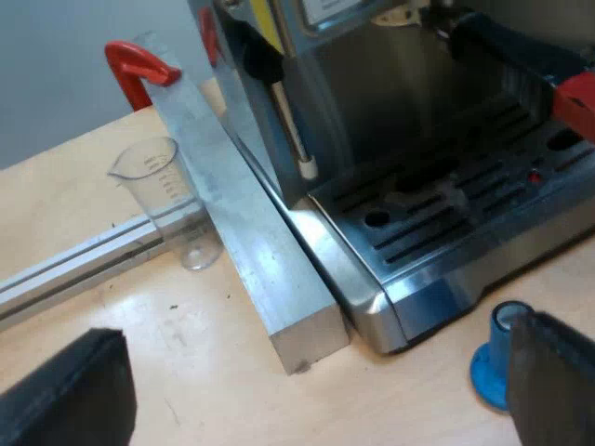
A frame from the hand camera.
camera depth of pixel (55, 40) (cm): 104
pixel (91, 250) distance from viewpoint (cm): 52
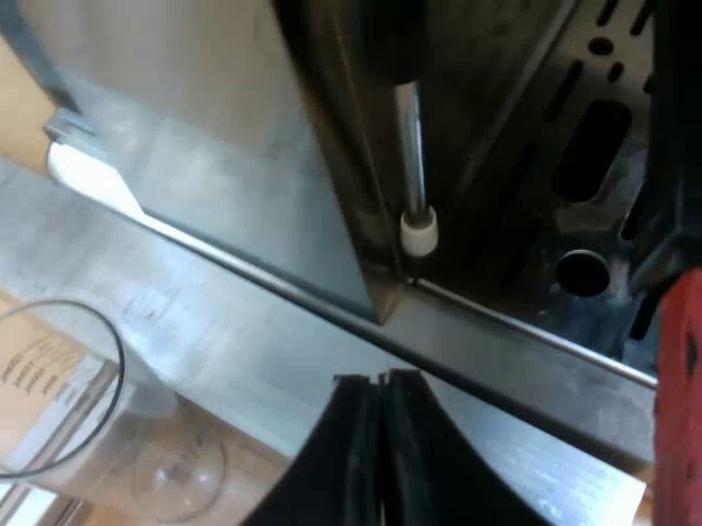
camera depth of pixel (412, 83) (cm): 16
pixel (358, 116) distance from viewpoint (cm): 17
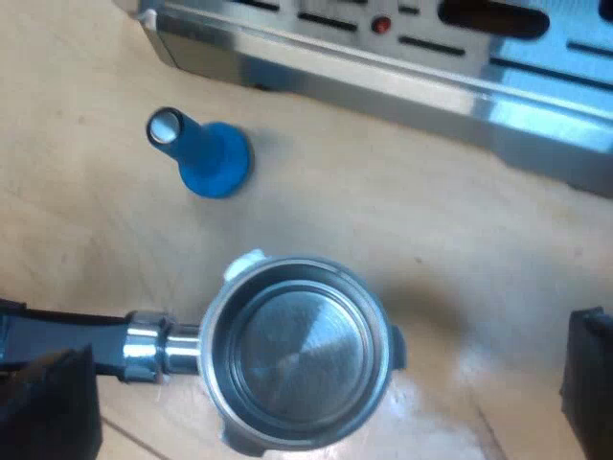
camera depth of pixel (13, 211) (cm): 44
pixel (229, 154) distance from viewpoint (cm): 37
